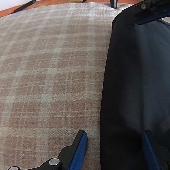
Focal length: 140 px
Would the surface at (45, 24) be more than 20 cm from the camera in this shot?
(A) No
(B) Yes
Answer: B
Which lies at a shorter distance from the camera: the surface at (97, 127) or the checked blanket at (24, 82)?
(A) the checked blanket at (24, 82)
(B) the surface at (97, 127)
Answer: B
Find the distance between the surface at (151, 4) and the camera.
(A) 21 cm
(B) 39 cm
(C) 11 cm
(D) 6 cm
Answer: C
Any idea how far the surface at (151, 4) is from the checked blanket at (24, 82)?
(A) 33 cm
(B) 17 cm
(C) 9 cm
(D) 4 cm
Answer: B
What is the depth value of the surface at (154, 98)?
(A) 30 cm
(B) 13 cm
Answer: B
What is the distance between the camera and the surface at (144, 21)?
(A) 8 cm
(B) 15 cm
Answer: B
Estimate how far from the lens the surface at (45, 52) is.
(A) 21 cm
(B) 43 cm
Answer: A
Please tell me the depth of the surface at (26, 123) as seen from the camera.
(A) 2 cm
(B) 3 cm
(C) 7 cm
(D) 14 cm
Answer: D
